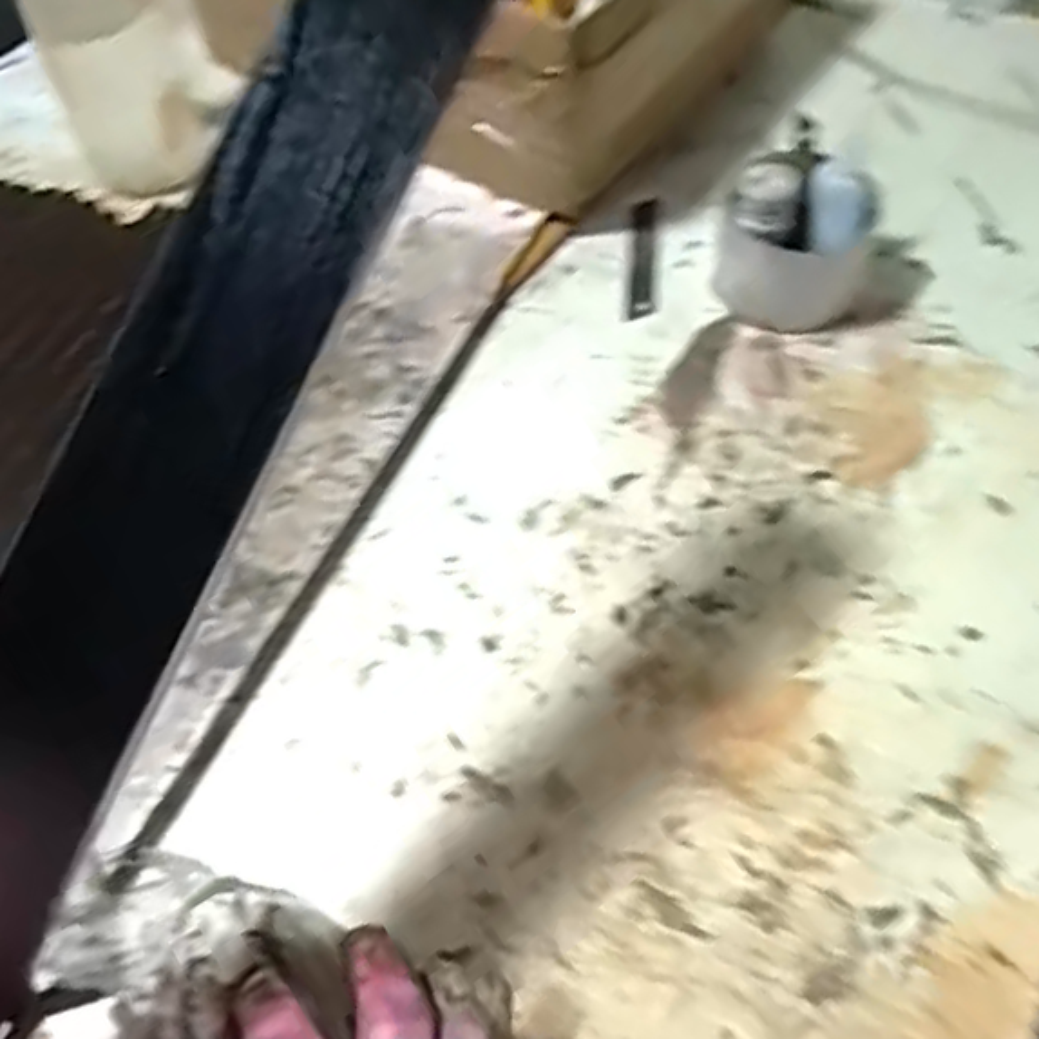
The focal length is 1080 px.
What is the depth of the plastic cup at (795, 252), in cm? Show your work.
Opposite edges: (795, 150), (795, 332)
Physical size across the line of sight: about 10.0 cm
Size in pixels = 332 - 150 = 182 px
Depth = focal length * physical size / size in pixels = 1080 * 10.0 / 182 = 59.3 cm
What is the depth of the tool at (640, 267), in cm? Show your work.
Opposite edges: (644, 200), (640, 318)
Physical size across the line of sight: about 7.0 cm
Size in pixels = sqrt((644 - 640)^2 + (318 - 200)^2) = 118 px
Depth = focal length * physical size / size in pixels = 1080 * 7.0 / 118 = 64.1 cm
